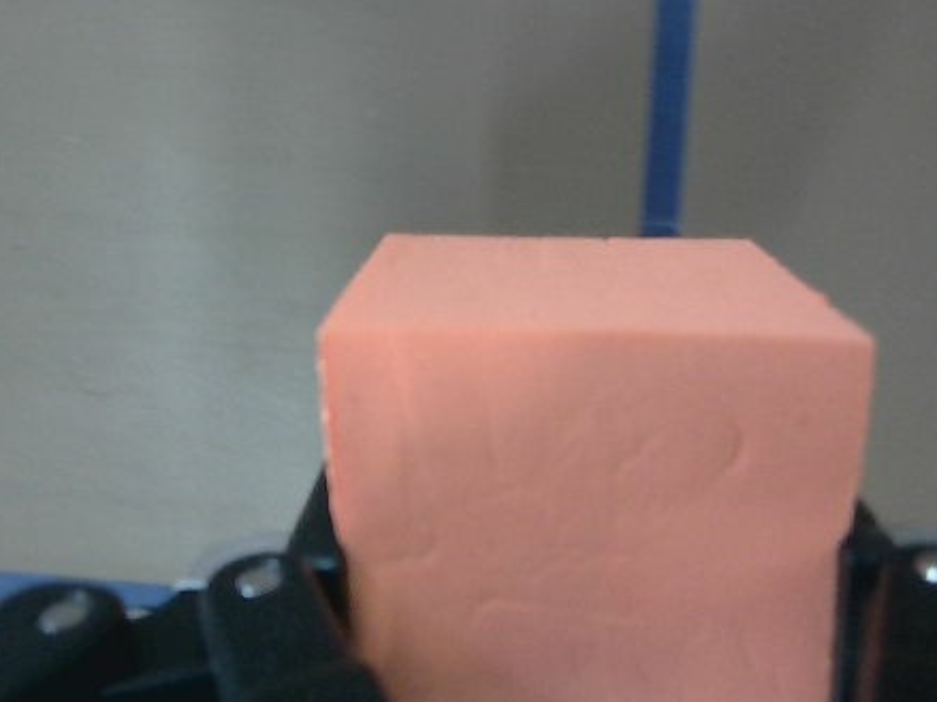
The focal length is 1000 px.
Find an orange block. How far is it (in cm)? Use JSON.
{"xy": [594, 440], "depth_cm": 11.6}
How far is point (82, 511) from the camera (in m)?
0.283
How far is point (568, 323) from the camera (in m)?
0.117
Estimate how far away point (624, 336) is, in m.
0.114
